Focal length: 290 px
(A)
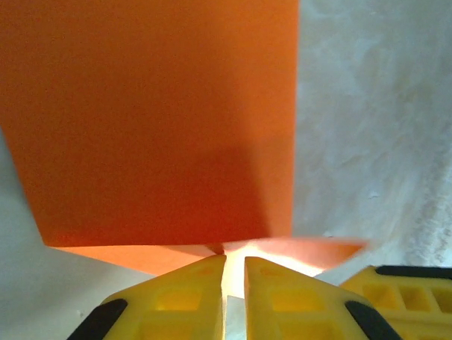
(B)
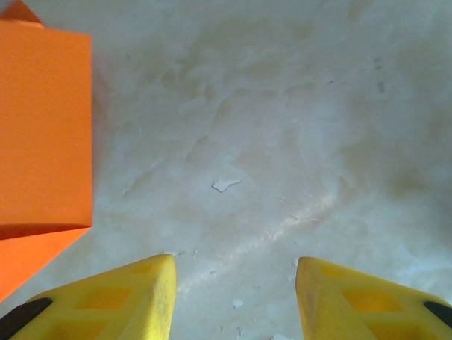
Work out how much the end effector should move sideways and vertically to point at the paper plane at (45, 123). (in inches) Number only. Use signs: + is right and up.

(-3.9, 1.0)

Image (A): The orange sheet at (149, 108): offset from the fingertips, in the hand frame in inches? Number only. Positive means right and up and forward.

(-1.0, 1.9, 0.6)

